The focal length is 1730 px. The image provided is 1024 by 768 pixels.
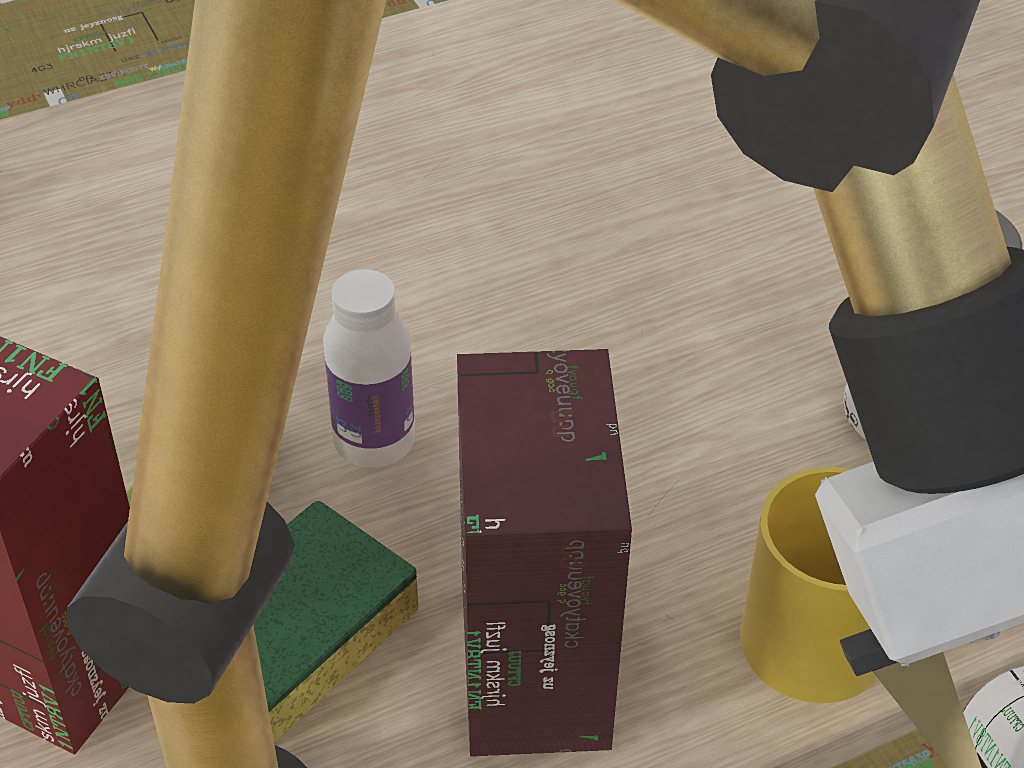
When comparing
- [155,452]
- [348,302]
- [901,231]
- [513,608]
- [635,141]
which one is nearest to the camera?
[901,231]

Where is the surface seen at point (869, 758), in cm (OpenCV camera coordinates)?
(36.6, 38.3, 176.8)

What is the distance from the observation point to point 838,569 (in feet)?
2.704

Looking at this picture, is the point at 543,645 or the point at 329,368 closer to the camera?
the point at 543,645

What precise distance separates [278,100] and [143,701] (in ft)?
1.525

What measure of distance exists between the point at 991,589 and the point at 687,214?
595 mm

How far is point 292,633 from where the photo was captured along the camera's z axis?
0.780 meters

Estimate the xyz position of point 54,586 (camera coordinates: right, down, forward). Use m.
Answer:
(-0.187, 0.083, 0.705)

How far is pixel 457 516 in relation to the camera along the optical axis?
86.8cm

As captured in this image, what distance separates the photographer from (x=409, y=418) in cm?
88.2

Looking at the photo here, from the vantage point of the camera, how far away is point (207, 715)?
0.625 metres

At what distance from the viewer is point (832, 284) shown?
0.987 meters

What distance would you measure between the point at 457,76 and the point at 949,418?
0.724m

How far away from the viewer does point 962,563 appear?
1.479 feet

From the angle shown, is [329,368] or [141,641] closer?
[141,641]

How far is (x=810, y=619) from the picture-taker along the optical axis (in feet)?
2.464

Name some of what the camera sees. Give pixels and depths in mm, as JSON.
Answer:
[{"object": "bottle", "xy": [369, 372], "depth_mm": 838}]

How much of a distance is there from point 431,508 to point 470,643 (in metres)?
0.170
